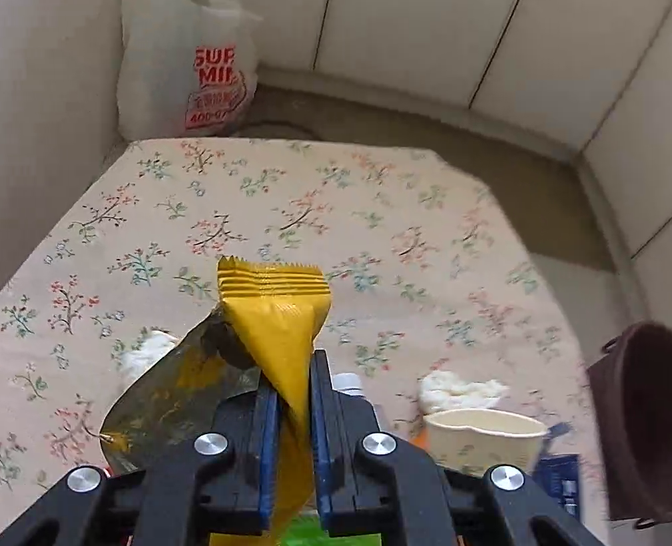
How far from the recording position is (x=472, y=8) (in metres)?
0.730

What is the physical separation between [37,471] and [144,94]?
0.678 m

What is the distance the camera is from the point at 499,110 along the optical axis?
958 millimetres

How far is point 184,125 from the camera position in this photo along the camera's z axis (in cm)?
73.9

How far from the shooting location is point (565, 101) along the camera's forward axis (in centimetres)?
89.9

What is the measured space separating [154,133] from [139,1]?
10.77 inches

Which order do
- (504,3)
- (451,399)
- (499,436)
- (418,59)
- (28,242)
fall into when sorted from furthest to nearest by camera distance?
(418,59)
(504,3)
(28,242)
(451,399)
(499,436)

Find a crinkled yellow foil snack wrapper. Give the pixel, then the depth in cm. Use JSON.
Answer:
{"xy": [276, 321], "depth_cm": 11.3}

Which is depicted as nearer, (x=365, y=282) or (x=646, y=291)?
(x=365, y=282)

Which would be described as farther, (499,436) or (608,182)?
(608,182)

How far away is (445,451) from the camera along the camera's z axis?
26.0cm

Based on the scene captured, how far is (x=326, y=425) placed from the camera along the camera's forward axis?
0.085 metres

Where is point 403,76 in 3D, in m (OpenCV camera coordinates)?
(0.170, -0.469, 0.898)

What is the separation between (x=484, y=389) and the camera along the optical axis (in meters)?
0.314

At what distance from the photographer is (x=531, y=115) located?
3.136 feet

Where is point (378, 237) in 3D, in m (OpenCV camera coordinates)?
(0.045, -0.037, 0.426)

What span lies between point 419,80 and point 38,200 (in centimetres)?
85.5
